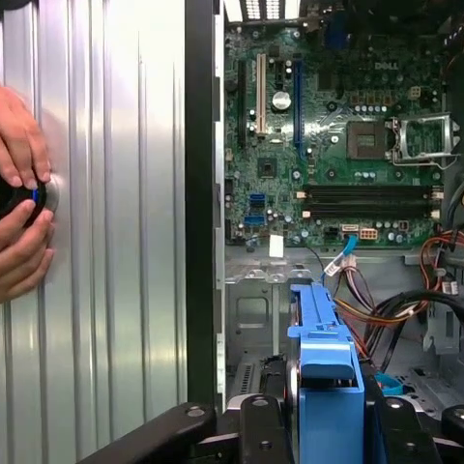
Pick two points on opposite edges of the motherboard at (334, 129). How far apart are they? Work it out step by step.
Real size: about 23.2 cm
Endpoints: (333, 246), (335, 35)
Size in pixels = sqrt((335 - 333)^2 + (246 - 35)^2) = 211 px
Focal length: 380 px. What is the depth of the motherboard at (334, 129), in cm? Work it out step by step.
Distance = focal length * real size / size in pixels = 380 * 23.2 / 211 = 41.8 cm
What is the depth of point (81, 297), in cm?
43.6
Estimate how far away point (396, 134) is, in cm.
41.9
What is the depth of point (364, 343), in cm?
38.4
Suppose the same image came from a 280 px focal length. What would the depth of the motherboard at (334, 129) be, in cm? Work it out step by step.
Distance = focal length * real size / size in pixels = 280 * 23.2 / 211 = 30.8 cm
